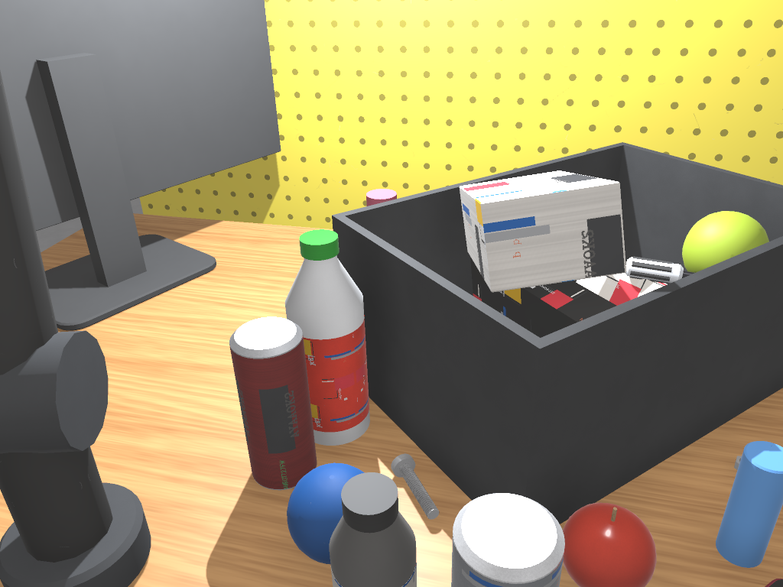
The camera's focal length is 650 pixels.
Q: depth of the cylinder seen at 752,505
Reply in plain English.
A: 41.5 centimeters, roughly.
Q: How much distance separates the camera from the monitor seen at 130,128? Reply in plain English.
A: The monitor seen at 130,128 sits about 80.2 centimeters away.
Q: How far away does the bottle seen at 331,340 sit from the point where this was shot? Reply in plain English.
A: Looks like 50.7 centimeters.
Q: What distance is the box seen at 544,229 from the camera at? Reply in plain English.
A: It's roughly 45.4 centimeters from the lens.
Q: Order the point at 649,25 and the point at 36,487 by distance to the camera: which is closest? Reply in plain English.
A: It looks like the point at 36,487 is nearer.
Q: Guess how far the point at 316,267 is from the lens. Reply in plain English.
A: I'd estimate 49.7 centimeters.
